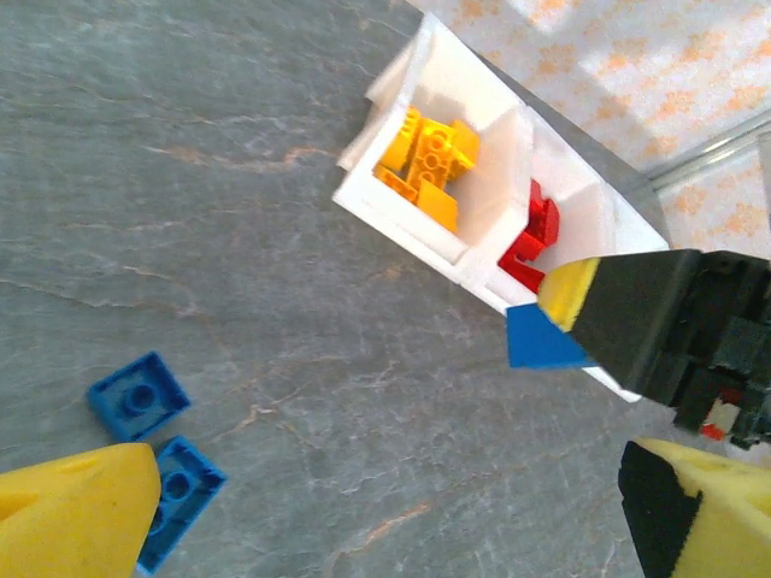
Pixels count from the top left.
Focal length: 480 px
> left/right distance from the fingertips to the held blue lego at x=542, y=338
Use a full sentence.
The left/right displacement of the held blue lego at x=542, y=338 relative to the tool tip is 77 mm right.
> How far in front of the tool tip does the held blue lego at x=542, y=338 sit along the gripper's axis, ignoring sideways offset? Use a full sentence.
The remaining forward travel before the fingers are even with the held blue lego at x=542, y=338 is 130 mm.
